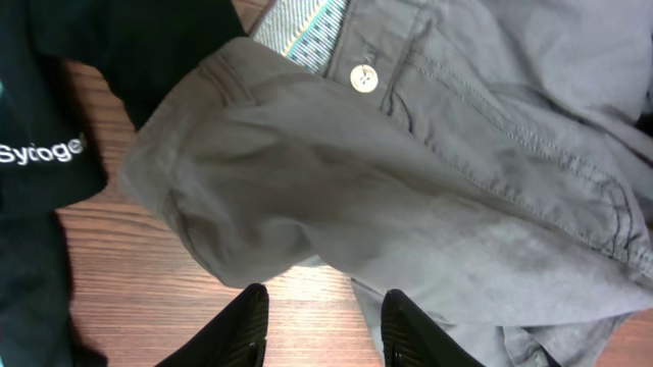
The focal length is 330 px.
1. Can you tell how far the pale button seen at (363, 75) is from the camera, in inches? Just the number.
7.7
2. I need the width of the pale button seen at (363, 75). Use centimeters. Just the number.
1.7
